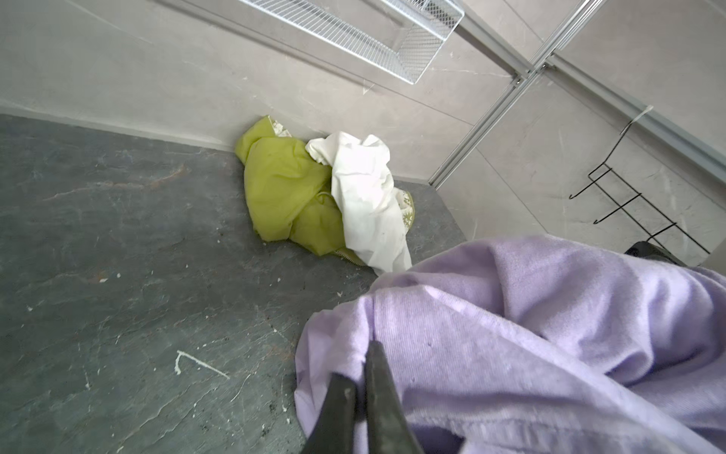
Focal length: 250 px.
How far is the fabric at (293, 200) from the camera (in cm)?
49.3
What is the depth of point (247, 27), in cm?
45.2
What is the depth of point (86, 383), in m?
0.264
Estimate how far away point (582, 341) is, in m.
0.126
